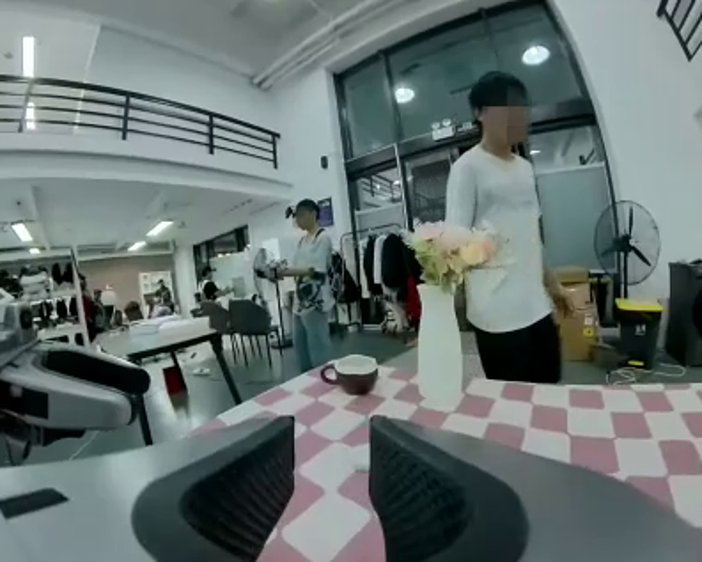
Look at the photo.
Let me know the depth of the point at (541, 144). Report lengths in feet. Around 8.4 ft.
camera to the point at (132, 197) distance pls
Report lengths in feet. Around 8.8 ft.
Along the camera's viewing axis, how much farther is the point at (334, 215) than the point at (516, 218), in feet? Around 9.9 ft.
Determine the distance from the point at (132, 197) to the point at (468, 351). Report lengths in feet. Around 14.2 ft.
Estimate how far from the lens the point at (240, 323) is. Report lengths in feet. Around 8.9 ft.
